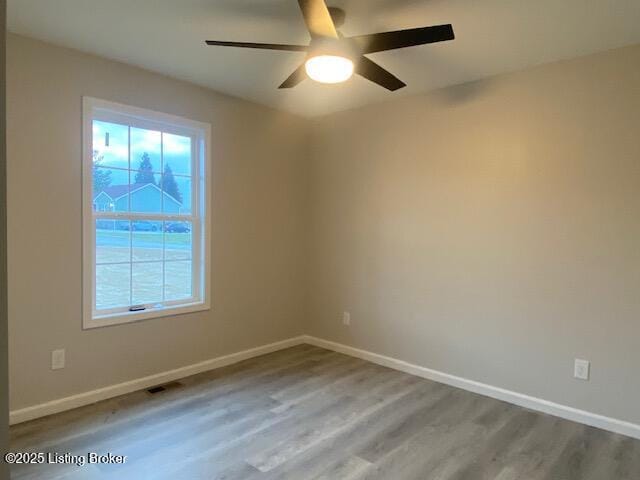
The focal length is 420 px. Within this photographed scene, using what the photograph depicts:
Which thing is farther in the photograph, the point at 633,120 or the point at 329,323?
the point at 329,323

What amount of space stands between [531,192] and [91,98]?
3.15 m

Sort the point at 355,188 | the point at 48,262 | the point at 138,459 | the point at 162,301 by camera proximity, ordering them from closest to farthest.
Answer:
the point at 138,459 → the point at 48,262 → the point at 162,301 → the point at 355,188

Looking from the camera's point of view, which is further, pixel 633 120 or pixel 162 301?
pixel 162 301

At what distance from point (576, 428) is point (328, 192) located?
282cm

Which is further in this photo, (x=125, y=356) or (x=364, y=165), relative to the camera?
(x=364, y=165)

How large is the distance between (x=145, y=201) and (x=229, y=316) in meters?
1.25

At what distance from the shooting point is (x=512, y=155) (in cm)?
306

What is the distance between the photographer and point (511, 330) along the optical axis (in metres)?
3.09

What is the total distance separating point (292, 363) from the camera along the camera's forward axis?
12.6 ft

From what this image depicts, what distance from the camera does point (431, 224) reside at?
3.51 meters

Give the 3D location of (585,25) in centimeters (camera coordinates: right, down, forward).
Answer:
(149, -121, 234)

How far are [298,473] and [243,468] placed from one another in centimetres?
29

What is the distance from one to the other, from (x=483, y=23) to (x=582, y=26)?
1.84 feet

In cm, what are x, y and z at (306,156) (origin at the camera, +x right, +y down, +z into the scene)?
(-14, -89, 443)

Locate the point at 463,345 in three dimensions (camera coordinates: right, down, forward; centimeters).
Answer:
(115, 85, 335)

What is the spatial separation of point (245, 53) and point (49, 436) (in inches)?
105

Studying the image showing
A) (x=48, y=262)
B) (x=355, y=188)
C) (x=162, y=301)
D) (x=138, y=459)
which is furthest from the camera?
(x=355, y=188)

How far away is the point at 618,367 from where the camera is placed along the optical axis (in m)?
2.65

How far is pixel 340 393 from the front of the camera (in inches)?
125

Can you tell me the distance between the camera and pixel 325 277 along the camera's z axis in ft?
14.3

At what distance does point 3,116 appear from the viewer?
27.2 inches

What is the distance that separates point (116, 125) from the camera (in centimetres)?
307
